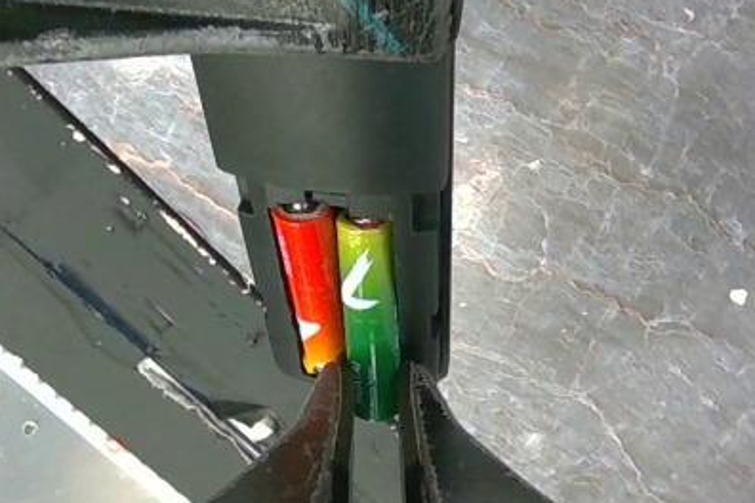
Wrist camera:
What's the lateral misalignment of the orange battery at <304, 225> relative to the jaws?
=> Left 11 mm
